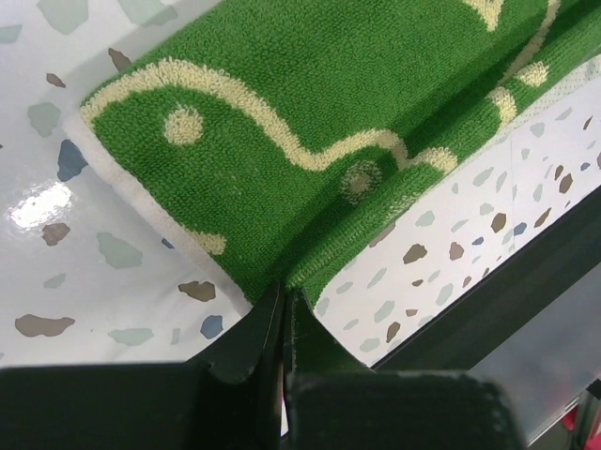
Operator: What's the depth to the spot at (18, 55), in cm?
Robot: 10.5
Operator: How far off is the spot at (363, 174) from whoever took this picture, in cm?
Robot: 15.9
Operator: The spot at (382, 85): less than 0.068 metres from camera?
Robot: no
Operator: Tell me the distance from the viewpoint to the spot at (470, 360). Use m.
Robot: 0.347
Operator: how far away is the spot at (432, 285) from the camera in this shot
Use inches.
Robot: 10.4
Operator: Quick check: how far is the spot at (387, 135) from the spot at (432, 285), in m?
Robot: 0.147
